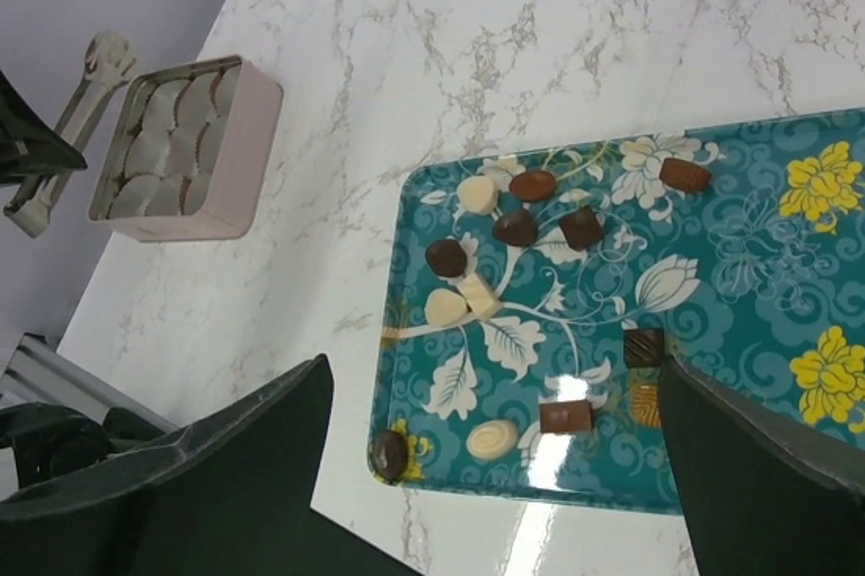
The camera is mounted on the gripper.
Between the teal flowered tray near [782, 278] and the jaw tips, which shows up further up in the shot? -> The teal flowered tray near [782, 278]
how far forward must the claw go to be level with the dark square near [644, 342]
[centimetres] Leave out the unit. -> 15.7
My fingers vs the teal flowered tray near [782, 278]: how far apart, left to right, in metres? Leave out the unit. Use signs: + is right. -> +0.188
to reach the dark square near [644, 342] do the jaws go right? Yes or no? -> Yes
